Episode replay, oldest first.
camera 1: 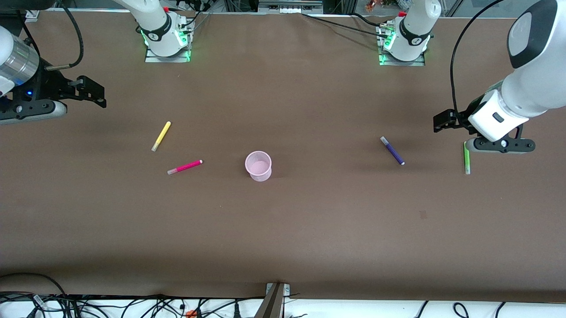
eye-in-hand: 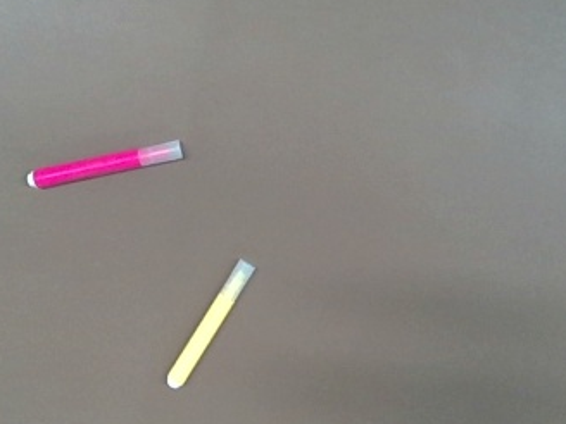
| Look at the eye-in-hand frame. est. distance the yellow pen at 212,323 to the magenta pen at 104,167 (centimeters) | 17 |
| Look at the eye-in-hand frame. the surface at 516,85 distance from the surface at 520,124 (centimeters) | 3 |
